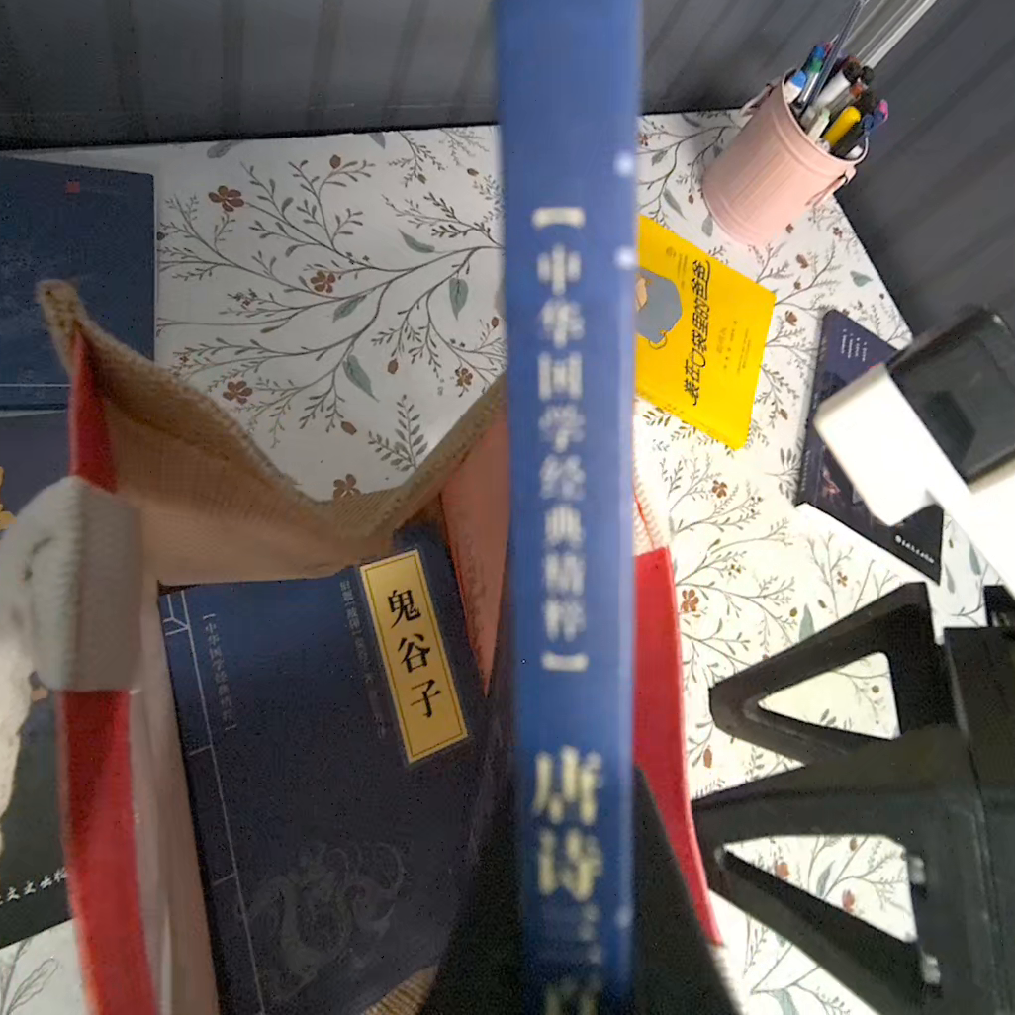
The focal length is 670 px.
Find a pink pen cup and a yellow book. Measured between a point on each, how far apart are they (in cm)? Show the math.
Pink pen cup: pixel (772, 176), depth ≈ 57.6 cm
Yellow book: pixel (705, 312), depth ≈ 55.9 cm
Gap across the image ≈ 12.8 cm
Depth gap = 57.6 - 55.9 = 1.7 cm
Distance = √(gap across the image² + depth gap²) = √(12.8² + 1.7²) = 12.9 cm
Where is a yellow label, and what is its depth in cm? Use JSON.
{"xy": [428, 711], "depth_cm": 34.3}
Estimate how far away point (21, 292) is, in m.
0.34
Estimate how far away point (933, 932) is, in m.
0.13
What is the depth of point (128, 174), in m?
0.38
